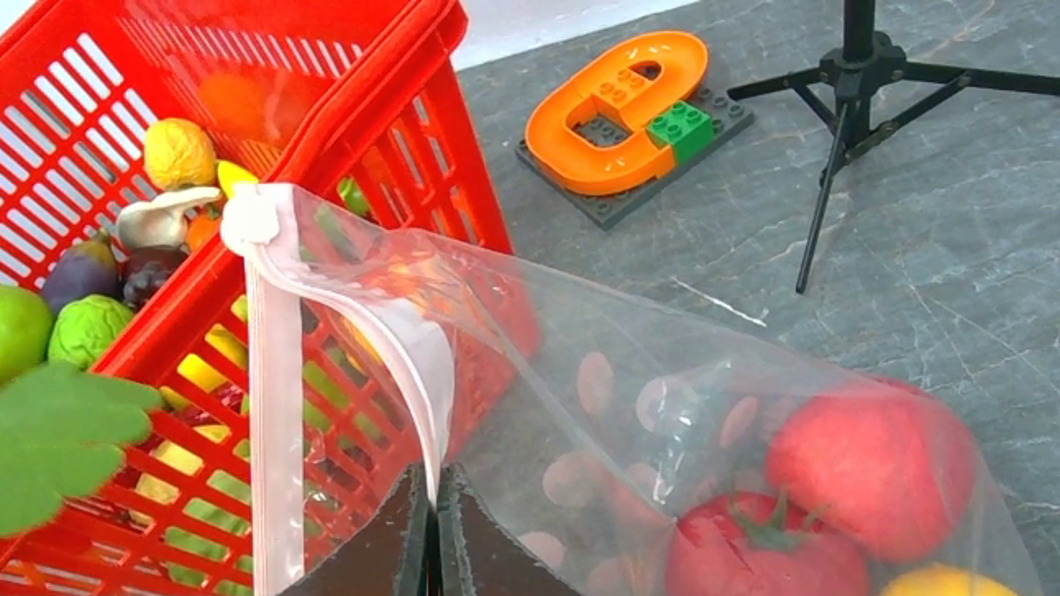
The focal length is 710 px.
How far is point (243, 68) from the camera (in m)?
0.45
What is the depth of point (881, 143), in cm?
43.3
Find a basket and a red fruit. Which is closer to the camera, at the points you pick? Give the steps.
Basket: pixel (17, 155), depth ≈ 55.5 cm
Red fruit: pixel (755, 554), depth ≈ 30.4 cm
Comparison: 30.4 < 55.5
Answer: red fruit
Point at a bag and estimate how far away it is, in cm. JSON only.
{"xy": [703, 468], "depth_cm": 32.6}
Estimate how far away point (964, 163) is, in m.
0.40
